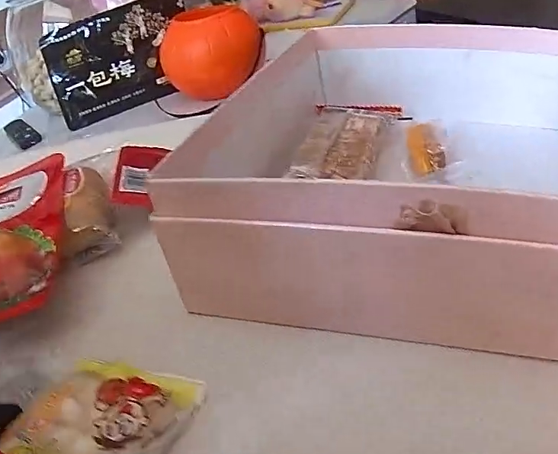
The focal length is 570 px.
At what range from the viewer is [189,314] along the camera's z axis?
248 mm

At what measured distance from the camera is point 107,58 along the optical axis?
849mm

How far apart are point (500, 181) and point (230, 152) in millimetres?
142

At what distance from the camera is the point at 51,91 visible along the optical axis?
0.906 metres

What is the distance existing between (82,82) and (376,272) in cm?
77.8

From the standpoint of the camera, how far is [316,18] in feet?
3.628

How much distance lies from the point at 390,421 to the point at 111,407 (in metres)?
0.098

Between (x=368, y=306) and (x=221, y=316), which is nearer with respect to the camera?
(x=368, y=306)

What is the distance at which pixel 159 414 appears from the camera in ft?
0.631

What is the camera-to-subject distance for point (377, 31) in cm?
34.7

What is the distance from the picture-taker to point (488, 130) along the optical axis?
34.0cm

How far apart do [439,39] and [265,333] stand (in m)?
0.222

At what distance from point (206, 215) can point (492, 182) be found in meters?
0.160

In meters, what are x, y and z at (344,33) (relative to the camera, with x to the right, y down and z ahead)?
(0.041, -0.126, 0.354)

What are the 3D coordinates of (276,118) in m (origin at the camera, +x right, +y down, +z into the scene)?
(-0.002, -0.061, 0.316)

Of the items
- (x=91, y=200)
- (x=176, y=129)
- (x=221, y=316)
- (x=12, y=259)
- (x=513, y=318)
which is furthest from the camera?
(x=176, y=129)

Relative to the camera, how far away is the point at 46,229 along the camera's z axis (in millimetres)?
285

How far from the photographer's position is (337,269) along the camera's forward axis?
0.206 metres

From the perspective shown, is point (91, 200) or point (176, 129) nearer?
point (91, 200)

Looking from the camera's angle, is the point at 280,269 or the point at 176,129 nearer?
the point at 280,269

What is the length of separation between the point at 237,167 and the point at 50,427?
15.0 cm

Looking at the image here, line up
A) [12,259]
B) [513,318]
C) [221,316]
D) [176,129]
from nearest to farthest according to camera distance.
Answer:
[513,318], [221,316], [12,259], [176,129]

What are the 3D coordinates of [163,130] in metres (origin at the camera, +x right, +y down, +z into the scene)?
(-0.091, -0.078, 0.441)
